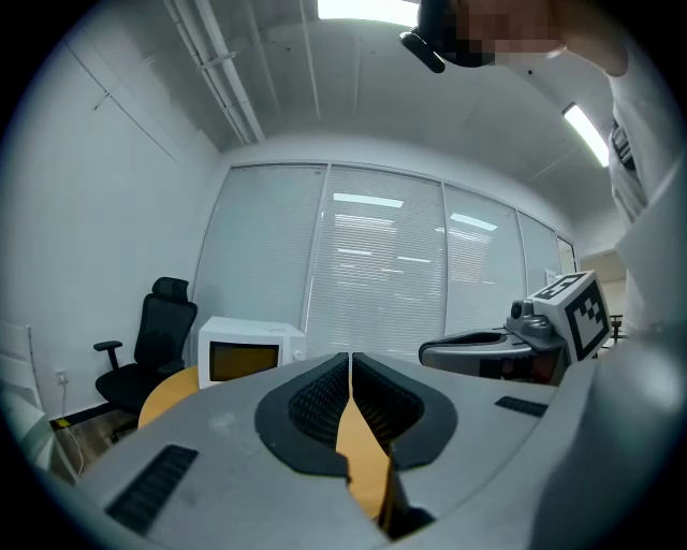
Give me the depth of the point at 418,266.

118.8 centimeters, roughly.

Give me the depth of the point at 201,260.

120.0 centimeters, roughly.

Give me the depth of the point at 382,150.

132.8 centimeters, roughly.

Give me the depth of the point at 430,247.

121.1 centimeters, roughly.

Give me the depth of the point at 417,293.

115.6 centimeters, roughly.

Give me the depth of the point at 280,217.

125.1 centimeters, roughly.

